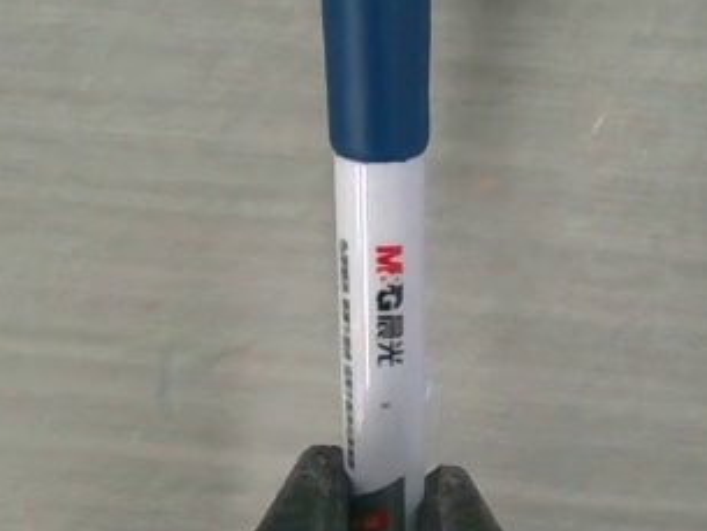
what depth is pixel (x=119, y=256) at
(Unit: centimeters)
Close to 21.5 centimeters.
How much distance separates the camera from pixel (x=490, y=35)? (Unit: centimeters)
Close to 18.2 centimeters.
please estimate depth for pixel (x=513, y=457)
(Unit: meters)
Maybe 0.232 meters.
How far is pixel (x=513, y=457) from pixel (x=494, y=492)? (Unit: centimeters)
Best guess: 1.2 centimeters.
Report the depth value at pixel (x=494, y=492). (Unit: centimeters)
23.8 centimeters.
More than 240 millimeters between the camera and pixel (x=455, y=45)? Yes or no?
no
